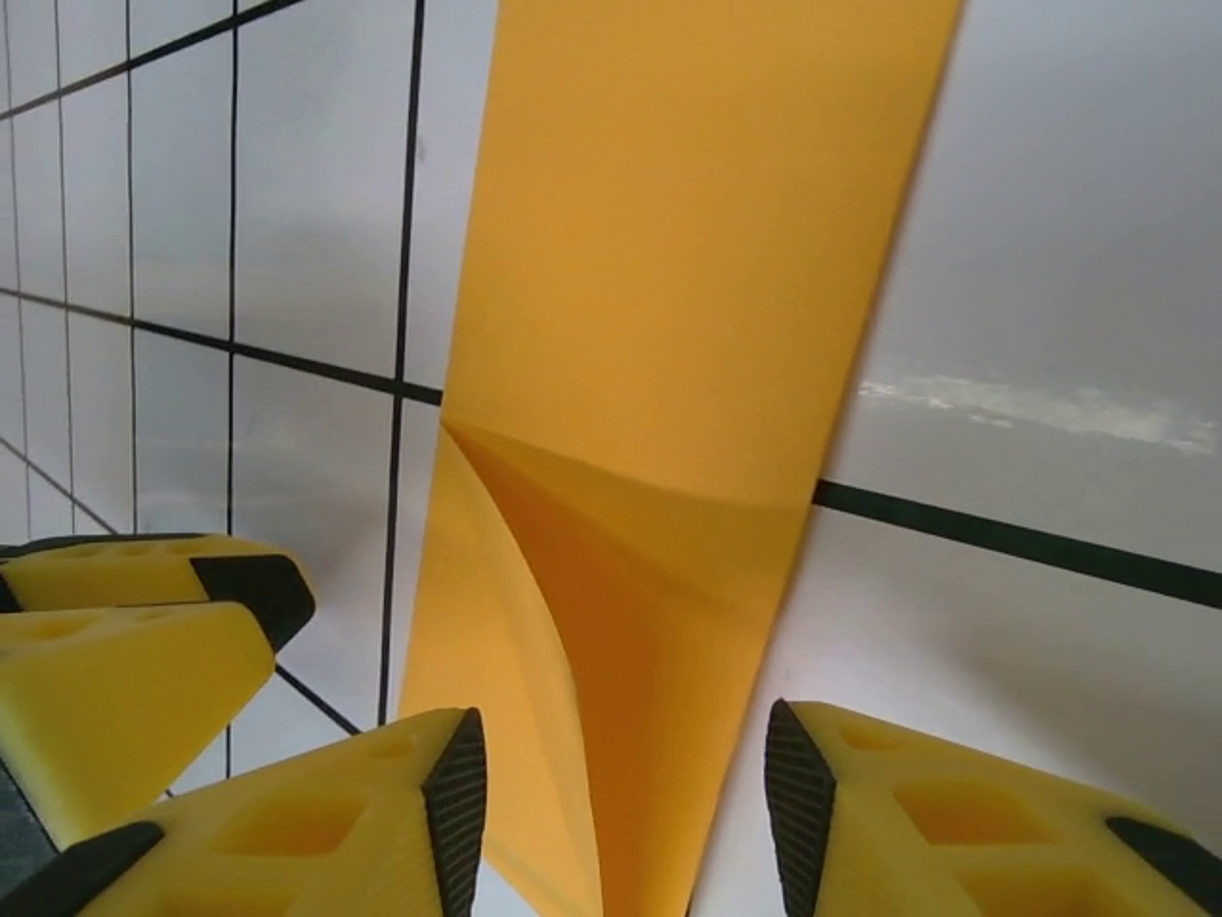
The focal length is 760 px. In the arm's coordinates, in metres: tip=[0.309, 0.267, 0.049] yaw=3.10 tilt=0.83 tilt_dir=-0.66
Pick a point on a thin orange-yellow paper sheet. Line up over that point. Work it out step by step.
Thin orange-yellow paper sheet: at (694, 170)
Spot straight below the gripper: (781, 674)
Offset right in the image ≈ -0.011 m
Offset up in the image ≈ 0.083 m
Image right, in the arm's axes = (cos(yaw), sin(yaw)) = (cos(3.10), sin(3.10)) = (-0.999, 0.042)
Image up, in the arm's axes = (-sin(yaw), cos(yaw)) = (-0.042, -0.999)
Move = offset right * image right + offset up * image up = -0.011 * (-0.999, 0.042) + 0.083 * (-0.042, -0.999) = (0.008, -0.083) m
Goal = tip + move = (0.309, 0.267) + (0.008, -0.083) = (0.317, 0.184) m
Distance to move = sqrt(0.008^2 + (-0.083)^2) = 0.083 m
Lined up already (within 0.02 m)? 0.083 >= 0.02, so no
